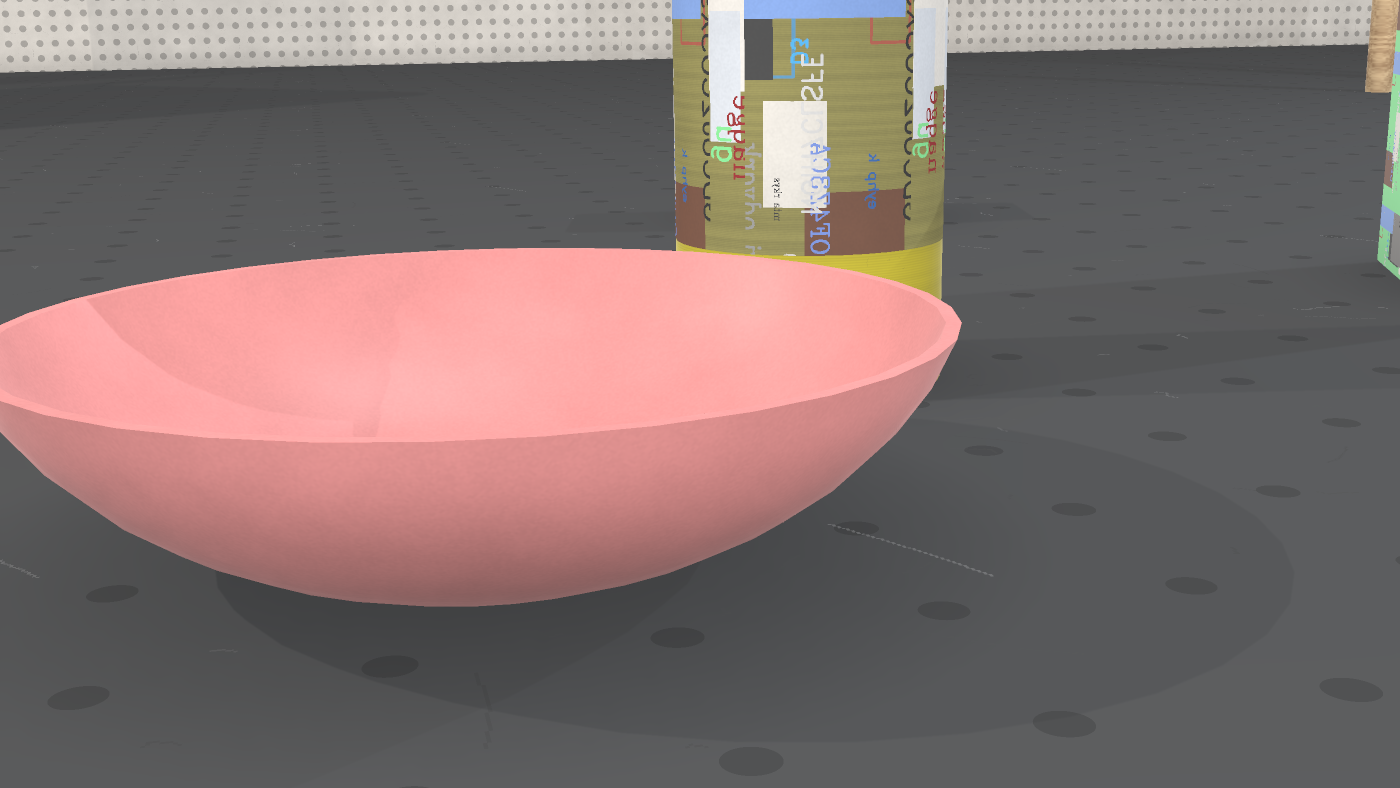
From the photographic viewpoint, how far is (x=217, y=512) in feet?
0.820

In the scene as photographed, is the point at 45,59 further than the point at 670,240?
Yes

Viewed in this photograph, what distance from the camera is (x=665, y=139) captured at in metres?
1.298

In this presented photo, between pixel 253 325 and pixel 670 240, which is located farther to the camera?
pixel 670 240

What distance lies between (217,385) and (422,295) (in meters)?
0.060

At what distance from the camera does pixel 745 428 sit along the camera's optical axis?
9.84 inches

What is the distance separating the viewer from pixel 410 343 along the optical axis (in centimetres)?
40.3

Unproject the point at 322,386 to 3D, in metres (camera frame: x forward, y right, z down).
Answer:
(0.387, -0.089, -0.002)

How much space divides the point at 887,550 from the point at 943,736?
0.275 feet

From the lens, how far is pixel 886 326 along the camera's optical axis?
1.157 ft

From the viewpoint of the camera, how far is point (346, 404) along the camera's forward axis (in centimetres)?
38.6

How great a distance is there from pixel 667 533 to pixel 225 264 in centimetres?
47.9

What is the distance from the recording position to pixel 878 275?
17.20 inches

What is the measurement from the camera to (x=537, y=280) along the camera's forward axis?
1.357 ft

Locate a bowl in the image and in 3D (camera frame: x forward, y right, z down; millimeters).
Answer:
(468, 378), at (400, -57, -4)

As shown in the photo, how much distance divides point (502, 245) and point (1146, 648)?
50.5 cm

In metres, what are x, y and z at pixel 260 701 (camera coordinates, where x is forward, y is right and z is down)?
(0.256, -0.069, 0.048)

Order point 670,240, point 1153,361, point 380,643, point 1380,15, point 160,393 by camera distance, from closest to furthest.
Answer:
point 380,643, point 160,393, point 1153,361, point 670,240, point 1380,15
